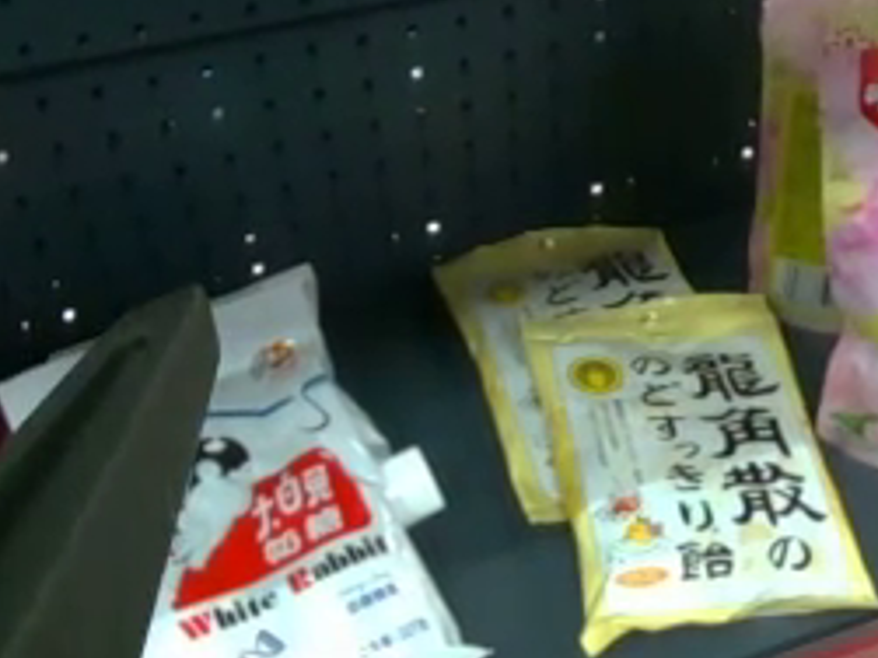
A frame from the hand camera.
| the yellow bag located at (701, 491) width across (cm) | 12.2 |
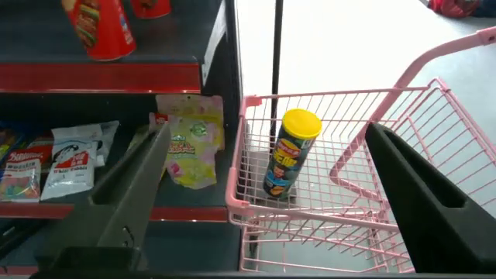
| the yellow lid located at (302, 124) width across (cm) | 6.6 |
